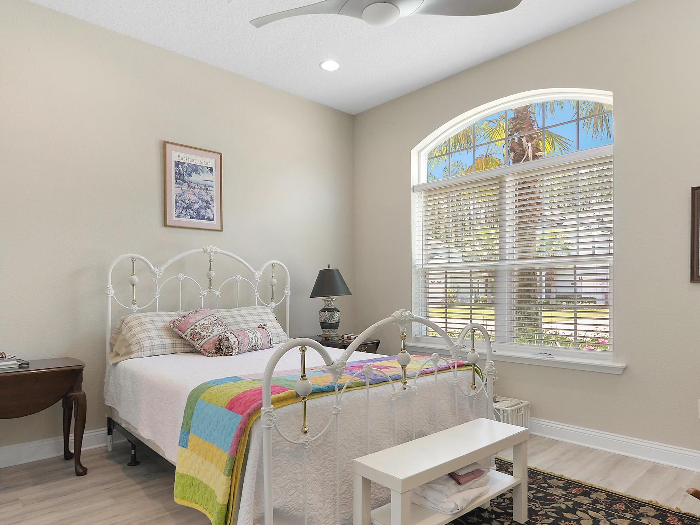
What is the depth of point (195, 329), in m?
3.224
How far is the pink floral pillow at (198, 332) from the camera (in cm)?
329.9
